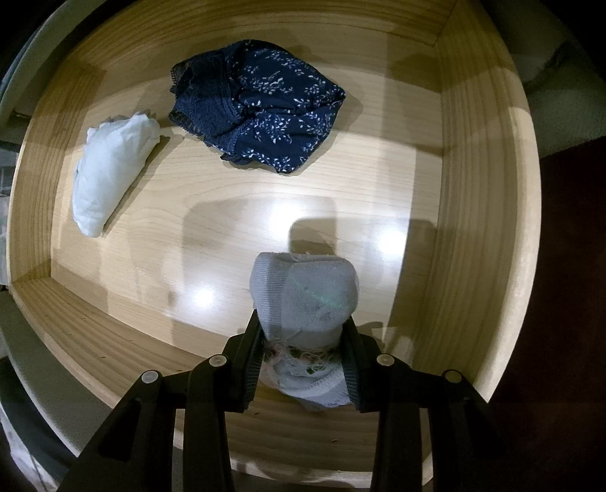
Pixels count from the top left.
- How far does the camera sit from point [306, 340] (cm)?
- 9.9 cm.
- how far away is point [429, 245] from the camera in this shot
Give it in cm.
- 19.5 cm.
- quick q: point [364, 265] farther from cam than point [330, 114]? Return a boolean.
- True
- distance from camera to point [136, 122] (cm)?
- 15.6 cm.
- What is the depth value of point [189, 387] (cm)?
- 6.1 cm.
